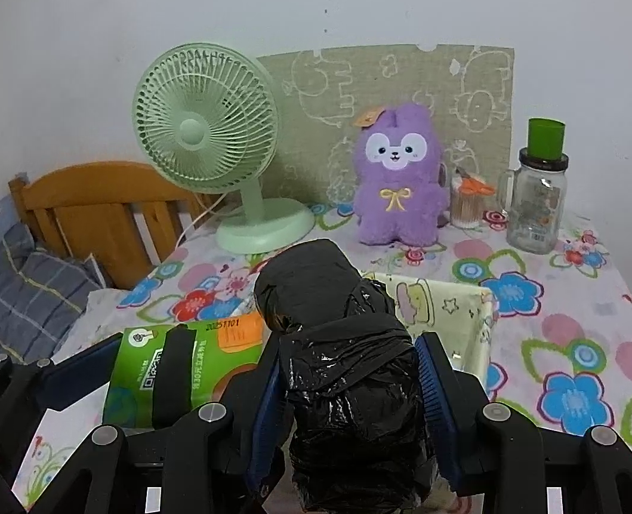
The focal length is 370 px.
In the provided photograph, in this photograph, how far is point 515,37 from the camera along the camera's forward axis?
0.426 metres

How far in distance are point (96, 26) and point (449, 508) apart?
1.024m

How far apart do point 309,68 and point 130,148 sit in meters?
0.475

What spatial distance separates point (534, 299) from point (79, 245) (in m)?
1.195

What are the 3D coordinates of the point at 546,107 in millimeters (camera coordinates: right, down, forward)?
(362, -240, 465)

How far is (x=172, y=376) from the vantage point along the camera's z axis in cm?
13.3

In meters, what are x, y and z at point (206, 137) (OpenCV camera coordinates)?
(-0.140, -0.148, 0.430)

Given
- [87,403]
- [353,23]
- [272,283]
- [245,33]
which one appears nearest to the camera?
[272,283]

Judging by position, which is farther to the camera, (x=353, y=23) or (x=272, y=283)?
(x=353, y=23)

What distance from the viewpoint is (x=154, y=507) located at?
7.93 inches

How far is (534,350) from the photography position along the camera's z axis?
0.317 m

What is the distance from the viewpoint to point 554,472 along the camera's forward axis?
57 millimetres

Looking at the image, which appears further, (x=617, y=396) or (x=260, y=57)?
(x=260, y=57)

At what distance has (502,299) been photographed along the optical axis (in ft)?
1.285

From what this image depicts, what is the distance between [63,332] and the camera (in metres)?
0.756

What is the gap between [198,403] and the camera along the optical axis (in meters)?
0.123

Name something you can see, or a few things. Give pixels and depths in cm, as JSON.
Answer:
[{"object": "tissue pack", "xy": [184, 372], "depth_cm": 13.4}]

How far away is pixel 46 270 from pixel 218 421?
43.99 inches
